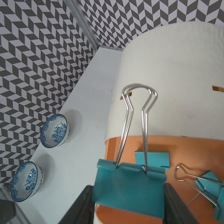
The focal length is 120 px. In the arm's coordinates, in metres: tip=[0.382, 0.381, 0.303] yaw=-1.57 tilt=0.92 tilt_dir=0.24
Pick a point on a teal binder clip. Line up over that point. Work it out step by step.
Teal binder clip: at (129, 189)
Going straight down, the gripper lands at: (123, 188)
Error right in the picture ≈ 0.008 m
Error up in the picture ≈ 0.000 m
Picture right, in the arm's axes = (cos(yaw), sin(yaw)) = (cos(-1.57), sin(-1.57)) = (0.001, -1.000)
Picture up, in the arm's axes = (-sin(yaw), cos(yaw)) = (1.000, 0.001)
Move = error right × picture right + error up × picture up = 0.008 × (0.001, -1.000) + 0.000 × (1.000, 0.001) = (0.000, -0.008) m
Goal = tip + move = (0.382, 0.381) + (0.000, -0.008) = (0.382, 0.373) m
Distance to move = √(0.000² + (-0.008)²) = 0.008 m
Lined up before moving (within 0.02 m)? 0.008 < 0.02, so yes
